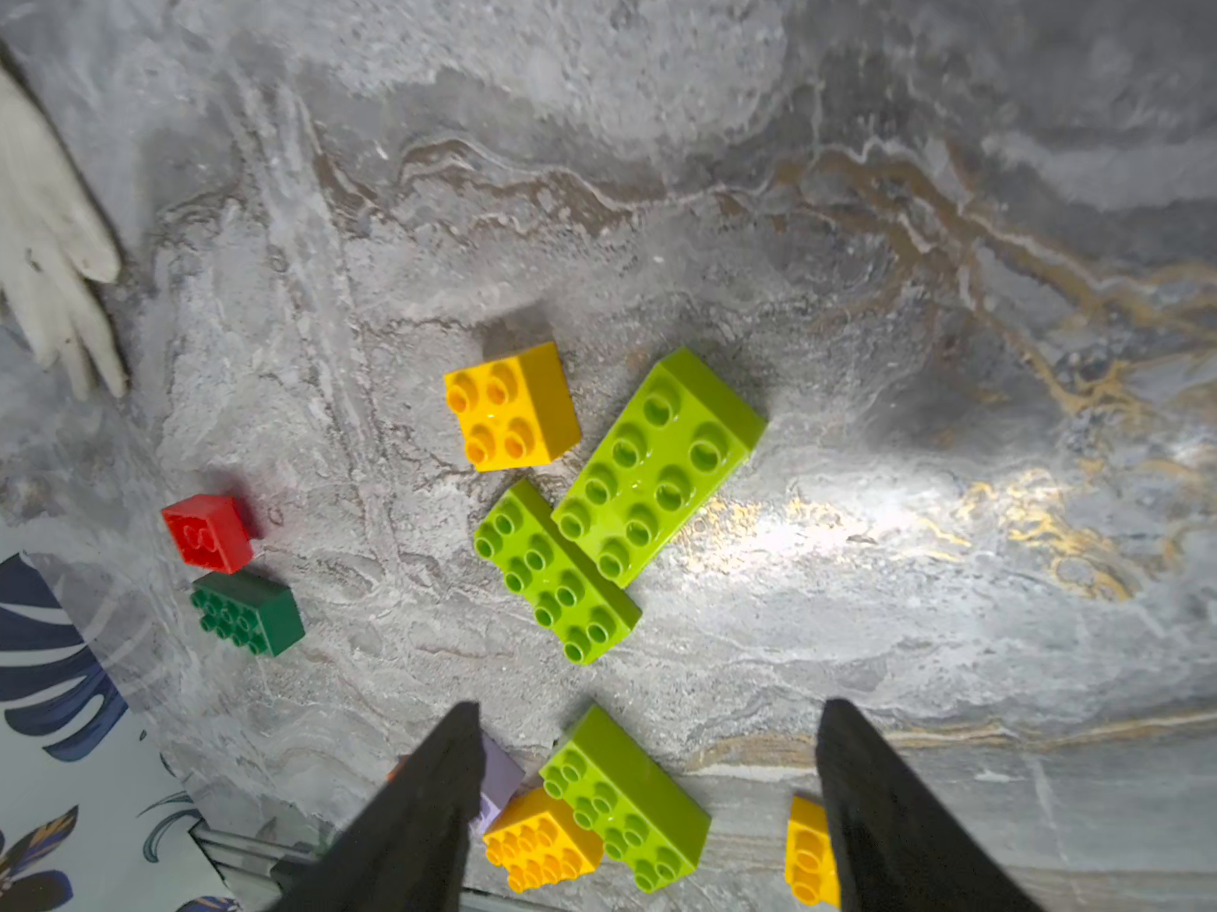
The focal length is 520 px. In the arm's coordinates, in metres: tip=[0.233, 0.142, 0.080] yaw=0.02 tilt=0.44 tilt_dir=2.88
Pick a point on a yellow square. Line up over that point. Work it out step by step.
Yellow square: pixel (512, 406)
Where the gripper would land: (763, 532)
Gap right in the image ≈ -0.074 m
Gap up in the image ≈ 0.033 m
Image right, in the arm's axes = (cos(yaw), sin(yaw)) = (cos(0.02), sin(0.02)) = (1.000, 0.020)
Image up, in the arm's axes = (-sin(yaw), cos(yaw)) = (-0.020, 1.000)
Move = gap right * image right + gap up * image up = -0.074 * (1.000, 0.020) + 0.033 * (-0.020, 1.000) = (-0.075, 0.032) m
Target = tip + move = (0.233, 0.142) + (-0.075, 0.032) = (0.158, 0.174) m
Distance to move = sqrt((-0.075)^2 + 0.032^2) = 0.082 m
Lined up to begin with (within 0.02 m)? 0.082 >= 0.02, so no
